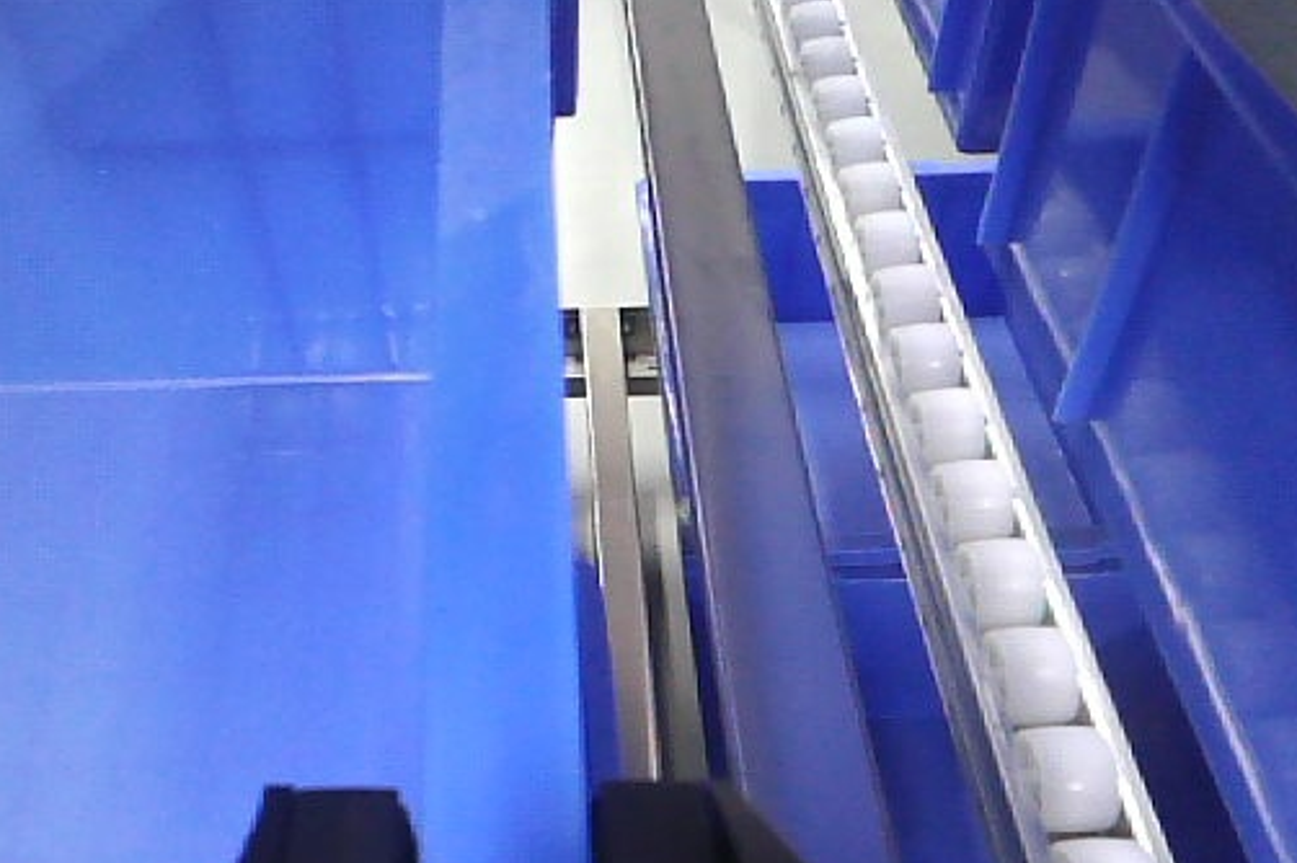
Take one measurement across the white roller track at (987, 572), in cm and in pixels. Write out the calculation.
Physical size ≈ 4.2 cm
Opposite edges: (926, 595), (1051, 548)
Apparent size = √((1051 - 926)² + (595 - 548)²) = 134 px
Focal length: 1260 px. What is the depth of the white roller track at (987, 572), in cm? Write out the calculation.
Distance = focal length · physical size / apparent size = 1260 · 4.2 / 134 = 39.5 cm
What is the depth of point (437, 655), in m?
0.121
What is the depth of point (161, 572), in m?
0.308
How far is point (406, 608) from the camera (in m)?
0.324
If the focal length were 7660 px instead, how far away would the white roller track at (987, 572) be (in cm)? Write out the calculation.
Distance = focal length · physical size / apparent size = 7660 · 4.2 / 134 = 240.1 cm
